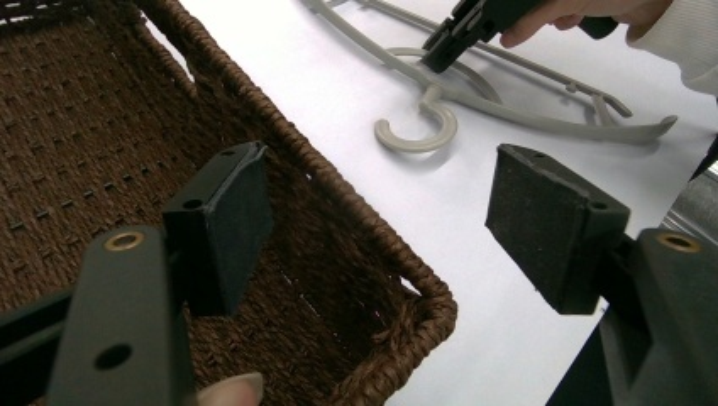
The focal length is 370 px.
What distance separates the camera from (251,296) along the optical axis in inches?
8.17

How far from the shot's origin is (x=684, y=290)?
0.06m

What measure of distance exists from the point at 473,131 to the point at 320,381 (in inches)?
9.25

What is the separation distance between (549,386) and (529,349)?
0.071 ft

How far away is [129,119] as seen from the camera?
259mm

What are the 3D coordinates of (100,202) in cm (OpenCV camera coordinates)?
(-15.7, -0.1, 22.1)

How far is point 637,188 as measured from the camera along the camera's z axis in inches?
12.49

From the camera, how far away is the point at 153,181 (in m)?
0.23

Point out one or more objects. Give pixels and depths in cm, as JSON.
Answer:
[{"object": "basket", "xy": [254, 93], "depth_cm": 13.1}]

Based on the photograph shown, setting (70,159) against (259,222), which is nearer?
(259,222)

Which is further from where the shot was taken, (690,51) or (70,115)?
(690,51)

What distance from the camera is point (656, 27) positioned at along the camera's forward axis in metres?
0.28

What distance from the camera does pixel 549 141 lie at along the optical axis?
33.0cm

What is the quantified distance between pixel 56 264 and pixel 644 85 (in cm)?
55.5

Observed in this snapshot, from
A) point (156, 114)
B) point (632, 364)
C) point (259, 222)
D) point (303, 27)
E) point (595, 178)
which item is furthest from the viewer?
point (303, 27)

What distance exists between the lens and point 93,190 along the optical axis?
0.739 ft

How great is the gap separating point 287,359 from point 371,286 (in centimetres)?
9.4

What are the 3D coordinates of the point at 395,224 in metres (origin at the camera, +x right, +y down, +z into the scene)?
(0.025, 0.014, 0.254)
